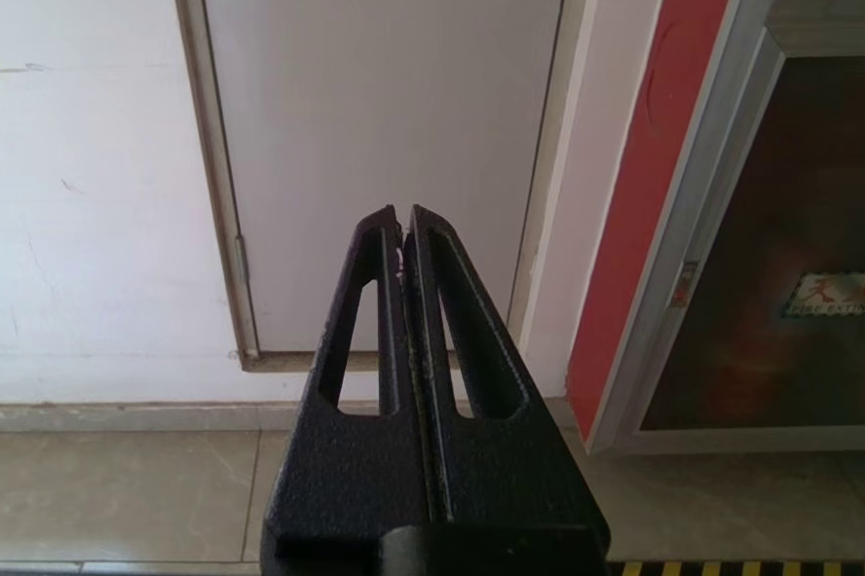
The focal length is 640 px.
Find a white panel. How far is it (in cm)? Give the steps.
Position in the image: (384, 91)
Endpoints: (224, 123), (540, 123)
Span in pixels = 540 - 224 = 316 px
True span ≈ 48.6 cm
Distance from the camera = focal length * true span / span in pixels = 640 * 48.6 / 316 = 98.4 cm
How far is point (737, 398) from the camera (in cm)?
104.5
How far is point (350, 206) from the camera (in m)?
1.078
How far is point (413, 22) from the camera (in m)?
0.891
